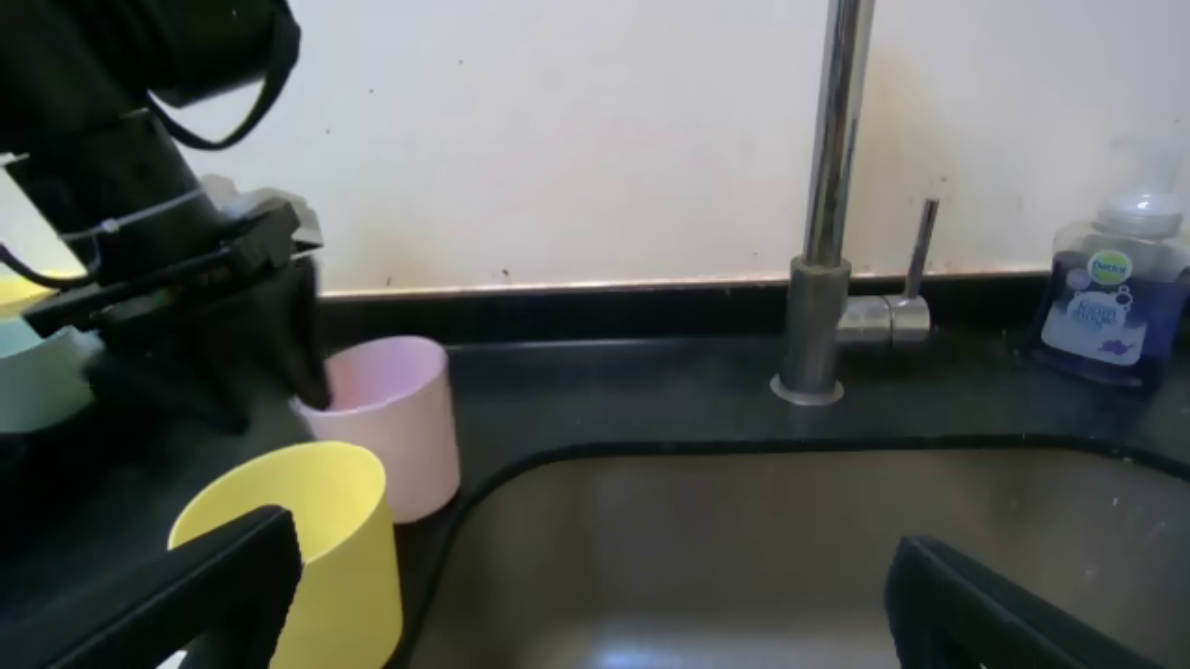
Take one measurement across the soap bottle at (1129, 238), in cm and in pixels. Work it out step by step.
Actual size ≈ 15.8 cm
Edges: (1090, 379), (1156, 142)
Apparent size = √((1156 − 1090)² + (379 − 142)²) = 246 px
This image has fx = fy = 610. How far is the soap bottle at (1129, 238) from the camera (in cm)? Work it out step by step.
Depth = focal length × actual size ÷ apparent size = 610 × 15.8 ÷ 246 = 39.2 cm
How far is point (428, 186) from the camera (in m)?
0.473
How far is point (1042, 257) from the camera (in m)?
0.478
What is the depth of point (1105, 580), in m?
0.361
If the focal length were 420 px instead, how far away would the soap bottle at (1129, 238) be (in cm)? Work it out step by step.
Depth = focal length × actual size ÷ apparent size = 420 × 15.8 ÷ 246 = 27.0 cm
